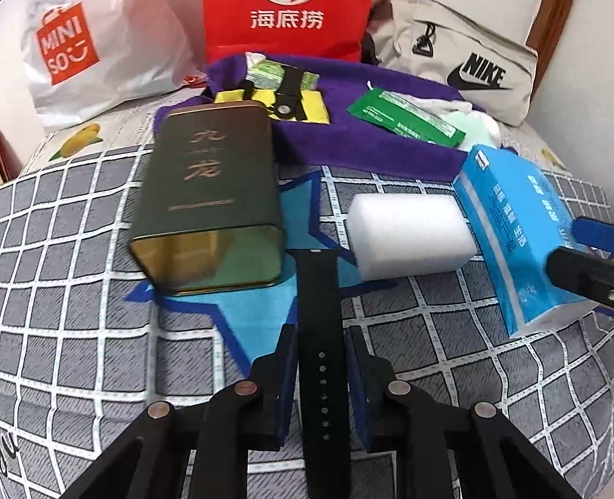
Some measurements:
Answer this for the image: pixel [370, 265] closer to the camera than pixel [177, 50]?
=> Yes
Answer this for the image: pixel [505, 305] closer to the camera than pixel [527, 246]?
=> No
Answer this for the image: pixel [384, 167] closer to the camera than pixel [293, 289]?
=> No
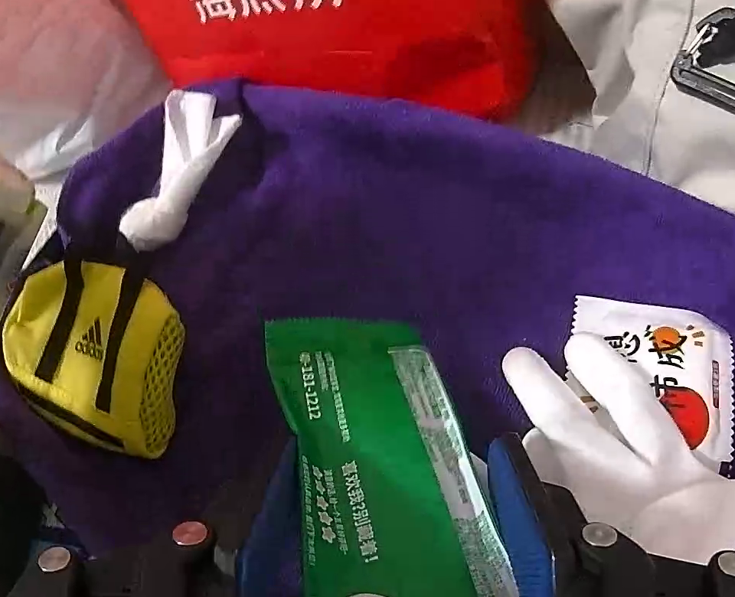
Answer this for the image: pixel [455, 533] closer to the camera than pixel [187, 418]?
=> Yes
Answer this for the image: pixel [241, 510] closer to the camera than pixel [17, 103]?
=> Yes
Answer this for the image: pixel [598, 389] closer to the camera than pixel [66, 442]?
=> Yes
